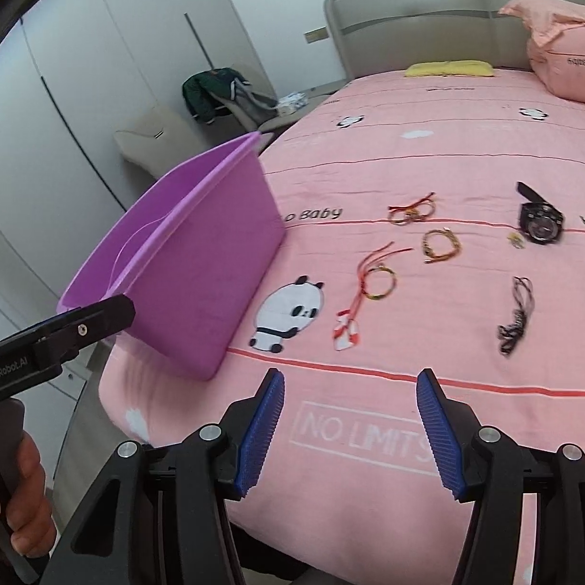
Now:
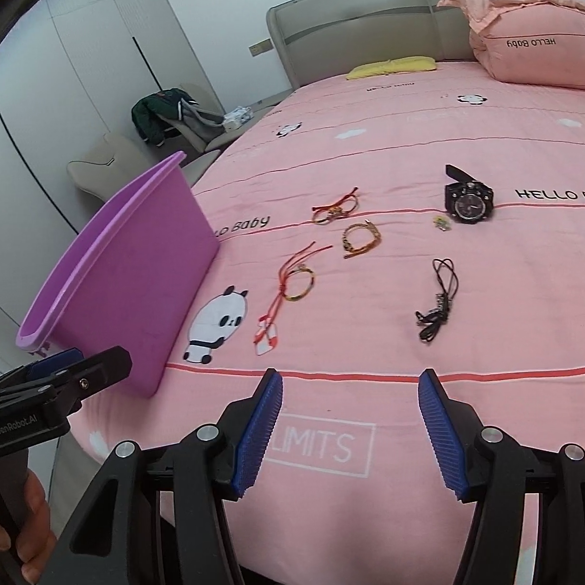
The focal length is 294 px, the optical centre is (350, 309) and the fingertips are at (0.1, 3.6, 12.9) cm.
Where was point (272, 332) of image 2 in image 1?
[353, 328]
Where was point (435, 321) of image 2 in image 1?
[514, 336]
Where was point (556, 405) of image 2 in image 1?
out of view
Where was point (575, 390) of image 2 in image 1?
out of view
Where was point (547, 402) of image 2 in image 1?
out of view
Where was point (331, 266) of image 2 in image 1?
[411, 269]
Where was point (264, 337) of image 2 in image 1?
[344, 333]
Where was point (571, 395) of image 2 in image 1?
out of view
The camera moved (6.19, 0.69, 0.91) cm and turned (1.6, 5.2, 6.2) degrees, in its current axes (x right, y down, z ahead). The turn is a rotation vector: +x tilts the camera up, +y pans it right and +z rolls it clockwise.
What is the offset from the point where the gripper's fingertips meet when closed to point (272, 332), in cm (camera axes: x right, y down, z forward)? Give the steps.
Same point in image 1: (353, 328)
Lens distortion: small
With the camera's turn undone = (353, 328) rotated by (-1.6, -5.2, -6.2) degrees = (329, 337)
Shift in x = 329 − 272 = 57 px
Pixels from centre = 329 − 350 = -21 px
Depth = (focal length × move right − pixels from centre × move ahead) / shift = (294 × 6.19 − (-21) × 0.91) / 57 = (1819.86 − (-19.11)) / 57 = 1838.97 / 57 = 32.3 cm
Right of the camera ≈ -8.8 cm
Down from the camera ≈ 2.6 cm
Offset = (right, down, depth) − fingertips = (-8.8, 2.6, 32.3) − (0.1, 3.6, 12.9) = (-8.9, -1.0, 19.4) cm
If I closed now, would that point be between the fingertips? no
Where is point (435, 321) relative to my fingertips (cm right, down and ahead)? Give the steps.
Same point in image 1: (514, 336)
Lens distortion: too large to triangulate
Depth ≈ 26.3 cm
Right of the camera ≈ 7.8 cm
Down from the camera ≈ 1.1 cm
Offset = (right, down, depth) − fingertips = (7.8, 1.1, 26.3) − (0.1, 3.6, 12.9) = (7.7, -2.5, 13.4) cm
If I closed now, would that point be between the fingertips? no
